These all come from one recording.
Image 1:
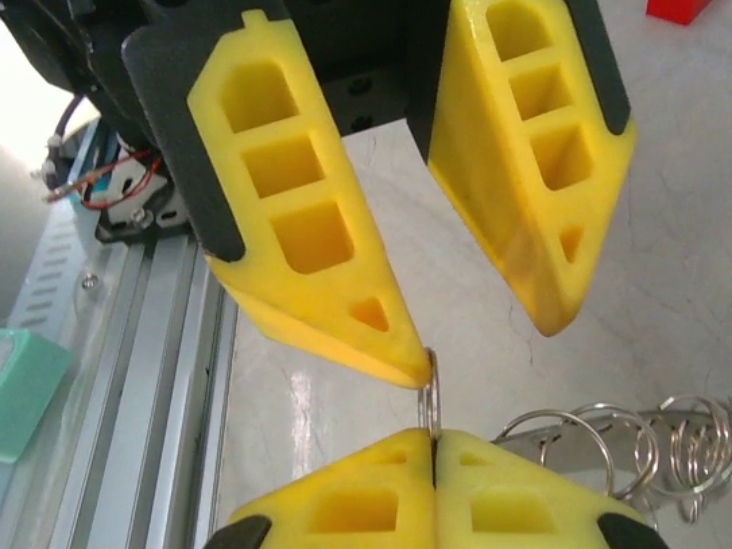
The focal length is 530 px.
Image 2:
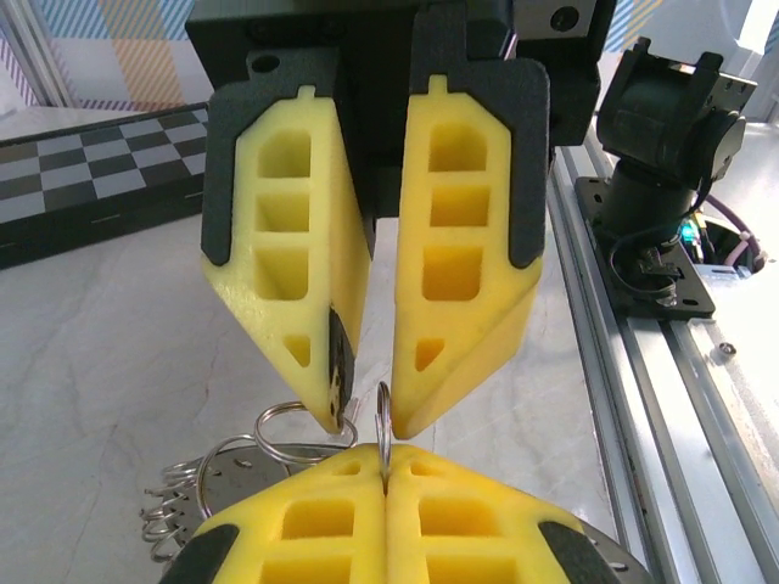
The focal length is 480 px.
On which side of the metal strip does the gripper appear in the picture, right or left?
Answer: left
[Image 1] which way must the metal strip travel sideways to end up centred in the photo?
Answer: right
